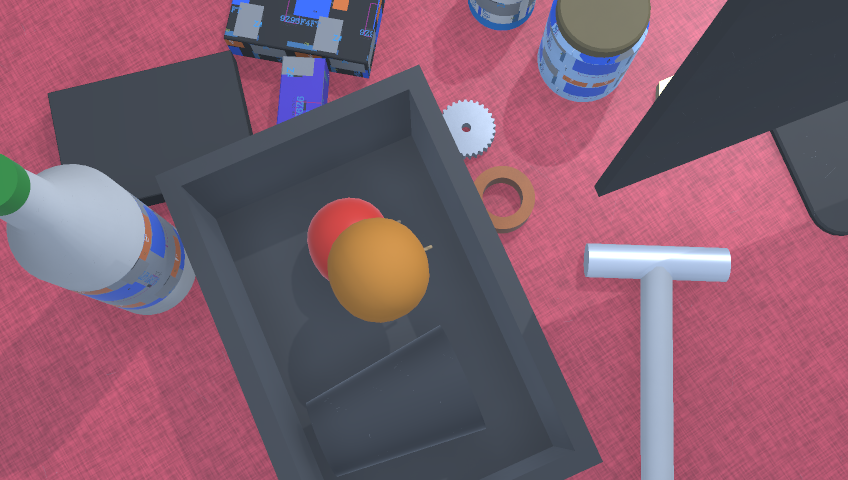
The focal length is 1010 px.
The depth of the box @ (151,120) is 80.0 cm.
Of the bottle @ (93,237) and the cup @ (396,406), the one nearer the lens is the bottle.
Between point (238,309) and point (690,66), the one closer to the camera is point (690,66).
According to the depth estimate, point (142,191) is 79.0 cm from the camera.
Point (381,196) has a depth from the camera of 81.4 cm.
